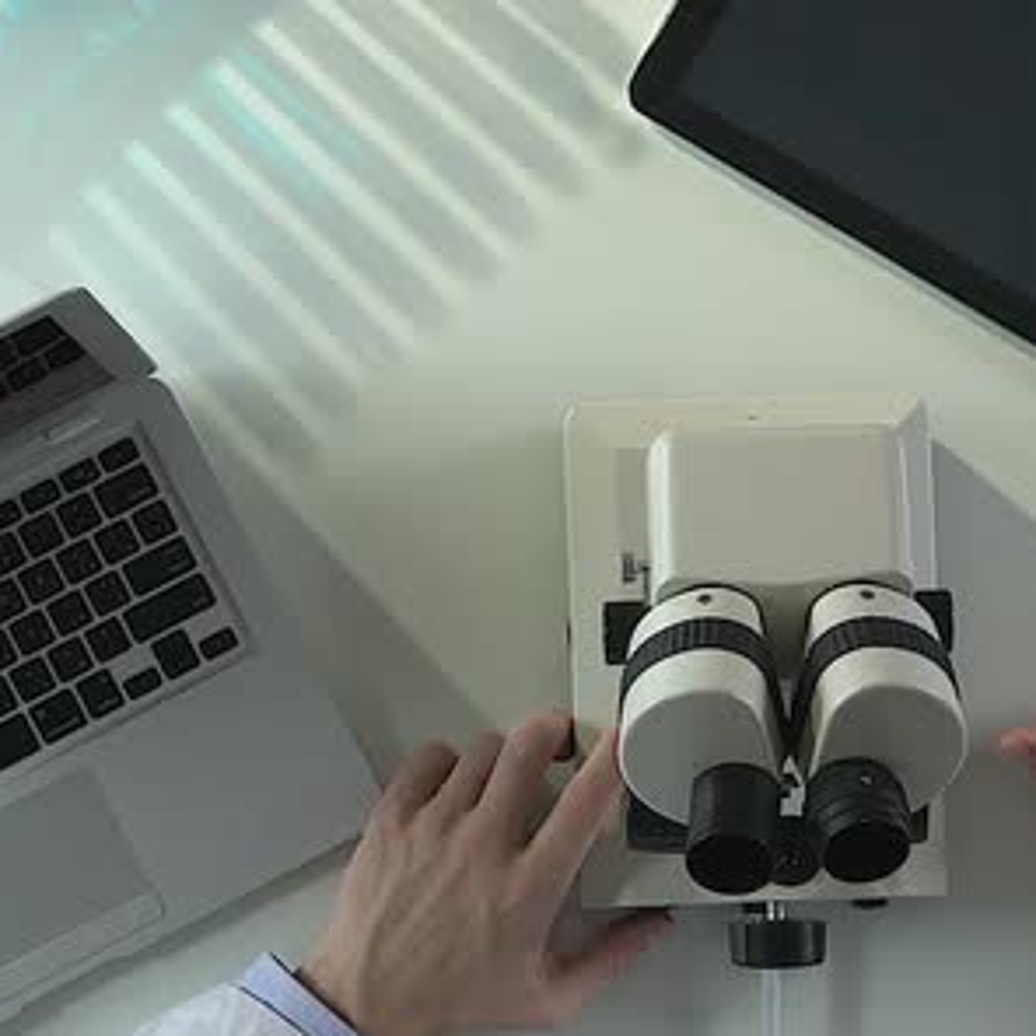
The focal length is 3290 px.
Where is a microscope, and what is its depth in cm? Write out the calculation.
Location: (761, 656)
Edge pixels: (733, 404), (803, 964)
Span in pixels = √((803 - 733)² + (964 - 404)²) = 564 px
True span ≈ 22.5 cm
Depth = focal length · true span / span in pixels = 3290 · 22.5 / 564 = 131.2 cm
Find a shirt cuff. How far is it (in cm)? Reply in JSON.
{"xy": [323, 1027], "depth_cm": 139.6}
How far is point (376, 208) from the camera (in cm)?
148.0
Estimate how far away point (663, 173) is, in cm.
147.8
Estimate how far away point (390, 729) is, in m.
1.47
